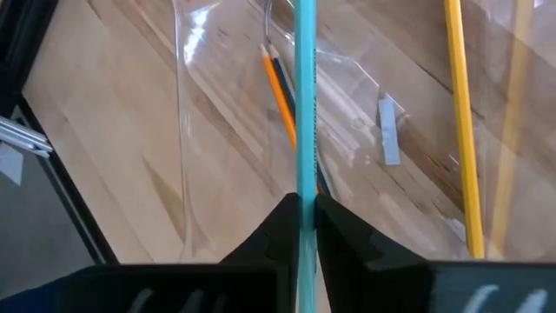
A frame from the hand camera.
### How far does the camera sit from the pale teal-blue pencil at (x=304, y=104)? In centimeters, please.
9 centimeters

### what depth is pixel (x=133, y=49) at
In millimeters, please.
290 millimeters

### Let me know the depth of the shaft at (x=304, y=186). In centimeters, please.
10 centimeters

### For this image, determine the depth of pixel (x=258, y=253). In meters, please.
0.06 meters

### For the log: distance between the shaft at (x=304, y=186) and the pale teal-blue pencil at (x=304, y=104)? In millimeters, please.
27 millimeters

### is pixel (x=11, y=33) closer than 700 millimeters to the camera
Yes

